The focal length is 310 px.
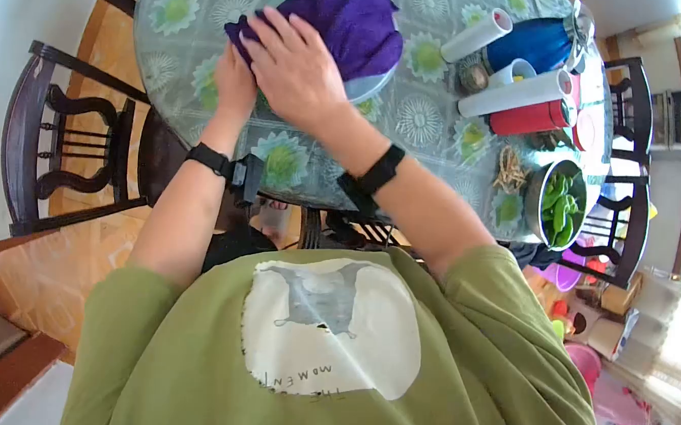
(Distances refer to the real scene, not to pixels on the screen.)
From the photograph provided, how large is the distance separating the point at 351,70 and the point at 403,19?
35.4 centimetres

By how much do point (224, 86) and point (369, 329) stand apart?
1.131ft

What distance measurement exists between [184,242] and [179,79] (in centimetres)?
38.1

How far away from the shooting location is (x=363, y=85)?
0.475m

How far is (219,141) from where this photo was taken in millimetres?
368

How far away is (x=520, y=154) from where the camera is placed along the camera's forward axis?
0.692 m

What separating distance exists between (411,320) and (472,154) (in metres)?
0.538

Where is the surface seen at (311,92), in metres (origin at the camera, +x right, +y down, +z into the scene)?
(-0.033, -0.144, 0.356)

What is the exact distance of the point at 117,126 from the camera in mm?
716

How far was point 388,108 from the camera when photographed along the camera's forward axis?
61.4 cm

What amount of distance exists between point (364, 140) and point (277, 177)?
279 millimetres

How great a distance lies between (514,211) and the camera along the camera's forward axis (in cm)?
71.8

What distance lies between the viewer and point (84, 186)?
672 millimetres

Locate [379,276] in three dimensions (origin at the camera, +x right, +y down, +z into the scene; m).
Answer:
(0.040, 0.065, 0.312)

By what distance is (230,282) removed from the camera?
0.272 meters

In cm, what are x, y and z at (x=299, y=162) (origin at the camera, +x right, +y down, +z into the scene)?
(-7.7, -9.6, 59.2)

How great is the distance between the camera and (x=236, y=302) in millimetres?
244

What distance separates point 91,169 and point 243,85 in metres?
1.274
